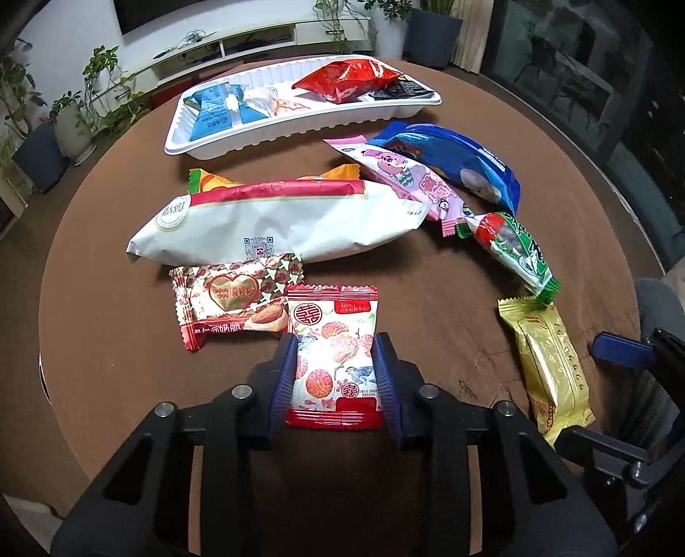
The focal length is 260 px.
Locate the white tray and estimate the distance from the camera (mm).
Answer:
(266, 133), 220 mm

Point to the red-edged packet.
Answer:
(334, 356)

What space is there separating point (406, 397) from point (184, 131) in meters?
0.303

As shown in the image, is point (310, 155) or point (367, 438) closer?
point (367, 438)

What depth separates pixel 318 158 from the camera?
0.775 ft

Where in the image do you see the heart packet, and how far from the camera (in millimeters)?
[231, 300], 134 millimeters

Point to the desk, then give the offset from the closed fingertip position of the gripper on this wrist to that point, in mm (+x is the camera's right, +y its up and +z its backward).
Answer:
(450, 334), offset (68, -1, -14)

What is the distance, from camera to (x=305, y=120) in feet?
0.719

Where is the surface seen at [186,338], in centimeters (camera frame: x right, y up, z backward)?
(-8.5, -3.7, -13.3)

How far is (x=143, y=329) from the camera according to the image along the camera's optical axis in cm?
14.5

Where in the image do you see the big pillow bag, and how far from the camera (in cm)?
(274, 223), 13.7 cm

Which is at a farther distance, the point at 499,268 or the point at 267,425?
the point at 499,268

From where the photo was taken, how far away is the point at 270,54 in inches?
55.04

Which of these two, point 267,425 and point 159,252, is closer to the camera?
point 267,425

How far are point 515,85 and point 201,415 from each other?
2926mm

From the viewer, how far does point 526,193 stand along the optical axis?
222 millimetres

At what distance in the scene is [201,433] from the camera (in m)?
0.061

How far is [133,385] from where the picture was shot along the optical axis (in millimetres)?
126

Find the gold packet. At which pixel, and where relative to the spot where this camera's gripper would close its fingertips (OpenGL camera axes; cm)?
(552, 364), offset (12.8, -1.8, 2.1)

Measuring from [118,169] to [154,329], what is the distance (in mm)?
293

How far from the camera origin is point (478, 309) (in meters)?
0.152

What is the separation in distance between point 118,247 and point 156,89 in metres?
1.956

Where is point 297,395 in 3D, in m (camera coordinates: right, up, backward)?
(-0.017, -0.053, -0.108)
